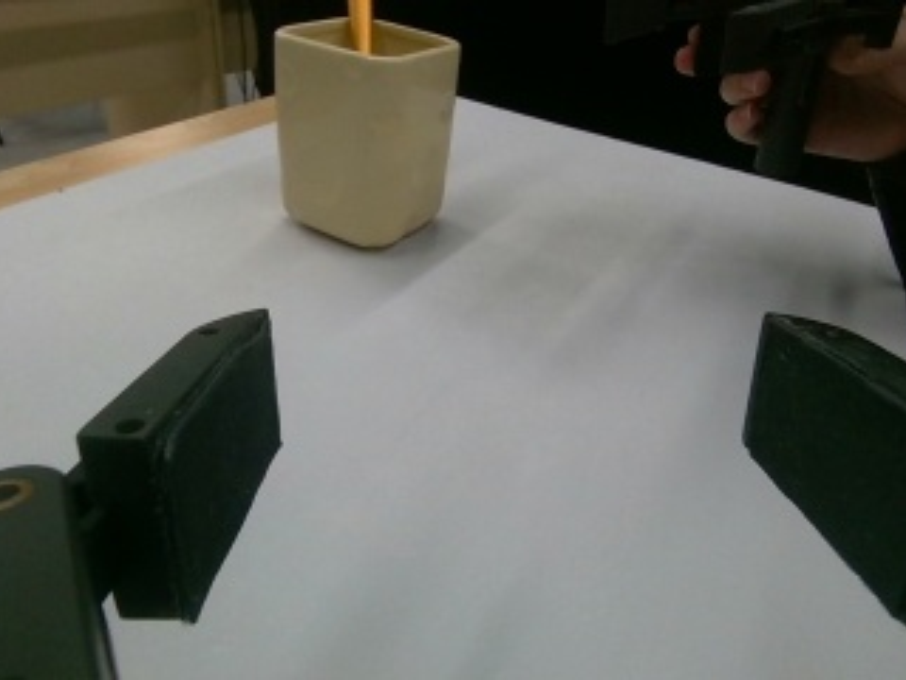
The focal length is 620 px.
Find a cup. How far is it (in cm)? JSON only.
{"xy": [363, 106], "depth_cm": 31.5}
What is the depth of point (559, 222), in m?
0.424
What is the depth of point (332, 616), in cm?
18.8
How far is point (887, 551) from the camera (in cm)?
7.2
